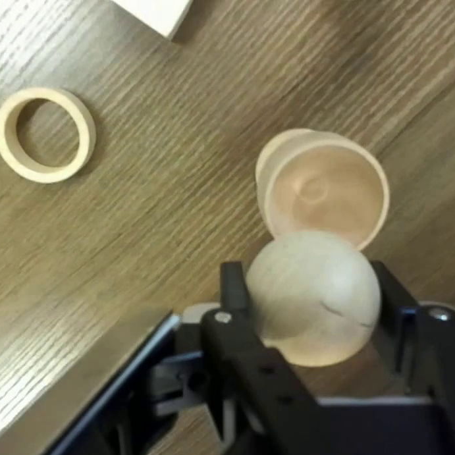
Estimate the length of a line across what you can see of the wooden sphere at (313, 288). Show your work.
Real span ≈ 4.2 cm
Edge pixels: (302, 230), (329, 365)
Span in pixels = √((329 - 302)² + (365 - 230)²) = 138 px
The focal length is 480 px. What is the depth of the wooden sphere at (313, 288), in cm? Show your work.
Depth = focal length · real span / span in pixels = 480 · 4.2 / 138 = 14.6 cm
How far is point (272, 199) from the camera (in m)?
0.18
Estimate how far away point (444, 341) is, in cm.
10.9
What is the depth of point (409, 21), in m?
0.21
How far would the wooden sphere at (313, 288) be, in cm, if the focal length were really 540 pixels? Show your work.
Depth = focal length · real span / span in pixels = 540 · 4.2 / 138 = 16.4 cm
